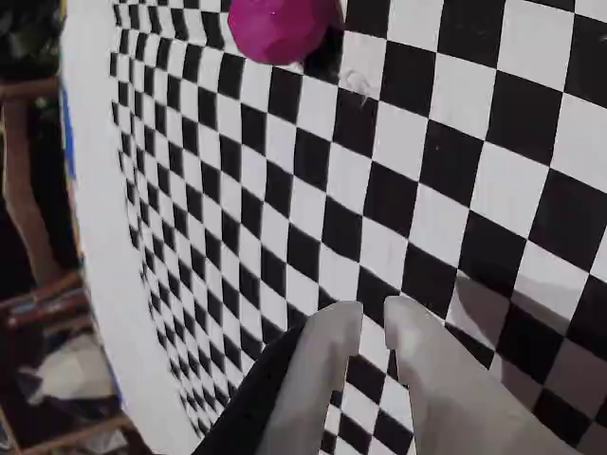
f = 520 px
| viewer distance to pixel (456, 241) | 15.0cm |
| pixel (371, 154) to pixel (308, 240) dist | 5.3cm |
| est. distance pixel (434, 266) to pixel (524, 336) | 3.7cm |
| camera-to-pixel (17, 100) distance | 68.4cm |
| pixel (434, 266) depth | 15.9cm |
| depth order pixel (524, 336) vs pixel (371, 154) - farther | Pixel (371, 154) |
